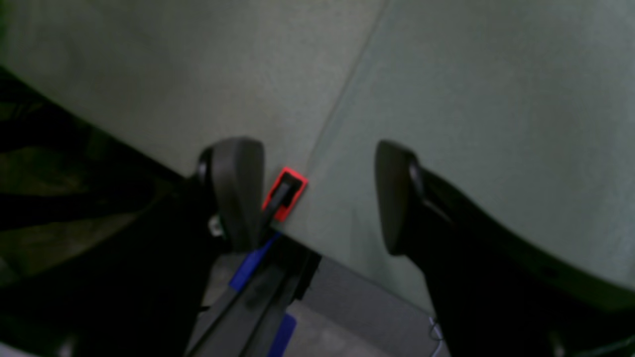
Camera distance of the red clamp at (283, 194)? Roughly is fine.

~16 cm.

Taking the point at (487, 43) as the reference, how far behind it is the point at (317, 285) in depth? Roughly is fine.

~78 cm.

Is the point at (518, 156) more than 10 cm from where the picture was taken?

Yes.

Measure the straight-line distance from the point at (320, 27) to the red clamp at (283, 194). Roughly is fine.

~10 cm.

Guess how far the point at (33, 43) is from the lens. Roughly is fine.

~18 cm.

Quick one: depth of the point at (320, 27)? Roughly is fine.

~16 cm.

